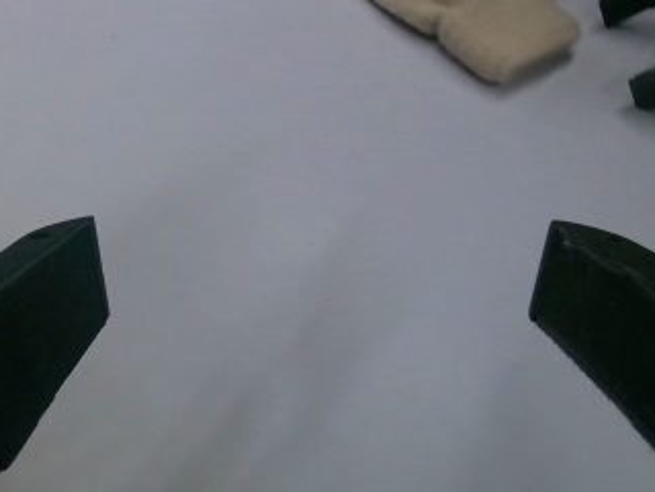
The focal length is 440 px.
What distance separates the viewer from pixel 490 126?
0.797ft

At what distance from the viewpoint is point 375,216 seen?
0.692ft

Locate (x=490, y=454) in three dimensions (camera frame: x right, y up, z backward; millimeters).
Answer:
(57, -74, -162)

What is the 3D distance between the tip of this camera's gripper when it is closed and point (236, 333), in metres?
0.08

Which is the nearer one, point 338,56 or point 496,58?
point 496,58

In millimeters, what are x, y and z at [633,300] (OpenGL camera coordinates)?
(42, -7, -64)

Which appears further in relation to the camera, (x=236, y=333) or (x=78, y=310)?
(x=236, y=333)

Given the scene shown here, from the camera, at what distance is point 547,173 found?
0.23 metres

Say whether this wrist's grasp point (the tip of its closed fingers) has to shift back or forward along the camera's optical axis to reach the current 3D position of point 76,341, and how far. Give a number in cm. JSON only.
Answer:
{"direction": "back", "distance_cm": 4.3}

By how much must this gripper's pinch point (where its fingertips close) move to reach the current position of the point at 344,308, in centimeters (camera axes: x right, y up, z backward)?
(0.6, -2.0, -7.4)

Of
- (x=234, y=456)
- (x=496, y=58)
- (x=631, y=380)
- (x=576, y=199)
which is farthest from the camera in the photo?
(x=496, y=58)

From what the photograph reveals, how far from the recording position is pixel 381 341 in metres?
0.18

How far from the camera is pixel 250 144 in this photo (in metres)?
0.23

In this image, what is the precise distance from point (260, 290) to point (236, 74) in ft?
0.46

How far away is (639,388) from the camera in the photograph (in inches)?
2.55

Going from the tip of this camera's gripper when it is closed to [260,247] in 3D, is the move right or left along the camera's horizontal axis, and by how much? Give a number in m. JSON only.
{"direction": "left", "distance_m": 0.031}

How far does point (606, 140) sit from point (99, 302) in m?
0.26

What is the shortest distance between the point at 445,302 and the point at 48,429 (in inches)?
6.36

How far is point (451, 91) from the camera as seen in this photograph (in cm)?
25.6

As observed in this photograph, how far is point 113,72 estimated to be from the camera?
250 millimetres

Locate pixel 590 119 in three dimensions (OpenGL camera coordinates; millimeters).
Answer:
(141, 68, -251)

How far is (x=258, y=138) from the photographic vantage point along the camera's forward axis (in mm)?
231

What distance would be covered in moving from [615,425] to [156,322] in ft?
0.58

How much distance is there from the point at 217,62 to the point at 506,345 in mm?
216

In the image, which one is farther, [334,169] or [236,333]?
[334,169]

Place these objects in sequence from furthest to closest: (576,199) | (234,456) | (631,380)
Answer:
(576,199)
(234,456)
(631,380)
